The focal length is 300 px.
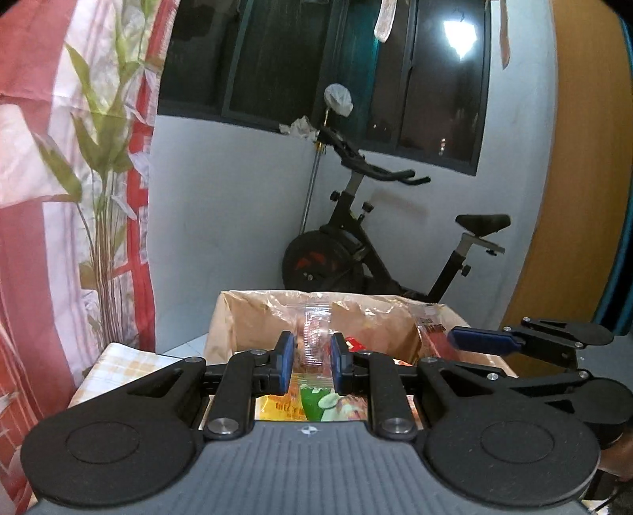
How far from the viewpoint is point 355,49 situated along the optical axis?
1540mm

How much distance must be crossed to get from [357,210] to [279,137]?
535 mm

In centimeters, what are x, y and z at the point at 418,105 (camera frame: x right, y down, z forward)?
(60.8, -91.3, 138.8)

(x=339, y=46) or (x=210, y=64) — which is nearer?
(x=210, y=64)

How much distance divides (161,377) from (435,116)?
168.6cm

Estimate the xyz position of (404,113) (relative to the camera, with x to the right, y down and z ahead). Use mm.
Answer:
(536, -887, 1454)

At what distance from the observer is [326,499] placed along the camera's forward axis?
0.039 m

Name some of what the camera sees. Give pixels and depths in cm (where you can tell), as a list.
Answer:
- black exercise bike (375,264): 133.3 cm
- brown cardboard box (245,321): 32.9 cm
- clear snack packet (313,337)
- dark window (356,71)
- tabletop (119,369): 42.3 cm

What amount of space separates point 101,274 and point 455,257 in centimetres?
119.0

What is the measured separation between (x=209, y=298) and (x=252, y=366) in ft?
4.243

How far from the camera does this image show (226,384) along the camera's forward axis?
0.081 metres

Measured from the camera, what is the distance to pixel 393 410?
65 millimetres

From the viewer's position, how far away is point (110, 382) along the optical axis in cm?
38.6

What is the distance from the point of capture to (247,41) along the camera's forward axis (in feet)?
3.641

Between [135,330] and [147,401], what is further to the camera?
[135,330]

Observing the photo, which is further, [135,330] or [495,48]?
[495,48]

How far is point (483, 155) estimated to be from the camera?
117.5 centimetres

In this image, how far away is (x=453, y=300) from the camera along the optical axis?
135.0 cm
